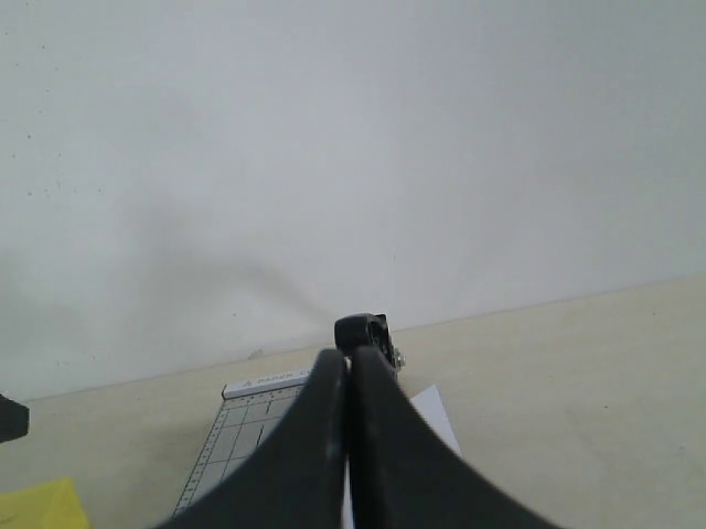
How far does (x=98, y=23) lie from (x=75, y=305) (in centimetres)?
36.7

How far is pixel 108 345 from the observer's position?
2.492 ft

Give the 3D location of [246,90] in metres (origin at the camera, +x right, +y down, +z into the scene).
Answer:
(-0.122, -0.176, 0.638)

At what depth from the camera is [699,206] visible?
2.074ft

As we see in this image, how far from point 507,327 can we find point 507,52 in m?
0.317

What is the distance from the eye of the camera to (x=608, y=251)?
0.659 m

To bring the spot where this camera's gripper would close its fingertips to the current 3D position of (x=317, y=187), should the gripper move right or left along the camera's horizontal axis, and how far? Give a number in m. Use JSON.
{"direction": "left", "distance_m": 0.041}

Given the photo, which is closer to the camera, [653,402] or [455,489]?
[455,489]

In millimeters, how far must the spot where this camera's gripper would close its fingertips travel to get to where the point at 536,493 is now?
357

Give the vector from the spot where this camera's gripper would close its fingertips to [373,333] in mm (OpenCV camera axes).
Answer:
(12, 16, 159)

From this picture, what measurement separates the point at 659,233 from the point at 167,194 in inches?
23.52

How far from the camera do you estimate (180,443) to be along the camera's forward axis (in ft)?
1.927

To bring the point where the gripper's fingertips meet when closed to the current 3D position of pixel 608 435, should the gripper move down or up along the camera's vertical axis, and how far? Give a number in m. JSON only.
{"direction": "down", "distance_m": 0.127}

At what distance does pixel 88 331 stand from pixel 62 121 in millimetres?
283

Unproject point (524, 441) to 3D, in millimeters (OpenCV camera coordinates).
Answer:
(147, 170, 463)

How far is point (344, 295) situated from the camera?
2.321ft

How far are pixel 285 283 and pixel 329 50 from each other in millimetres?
294

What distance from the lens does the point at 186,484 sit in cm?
46.0

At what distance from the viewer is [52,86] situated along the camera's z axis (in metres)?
0.659

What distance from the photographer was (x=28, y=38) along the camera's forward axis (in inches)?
25.33

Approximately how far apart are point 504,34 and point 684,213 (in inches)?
11.61

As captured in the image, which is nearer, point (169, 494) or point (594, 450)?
point (594, 450)

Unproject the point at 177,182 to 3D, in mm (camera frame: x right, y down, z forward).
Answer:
(-217, -73, 681)

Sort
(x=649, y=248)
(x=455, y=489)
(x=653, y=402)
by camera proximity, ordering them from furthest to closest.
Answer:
(x=649, y=248), (x=653, y=402), (x=455, y=489)

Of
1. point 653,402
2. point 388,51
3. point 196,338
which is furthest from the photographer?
point 196,338

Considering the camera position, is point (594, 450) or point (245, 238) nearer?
point (594, 450)

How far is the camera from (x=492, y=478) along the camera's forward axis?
433 millimetres
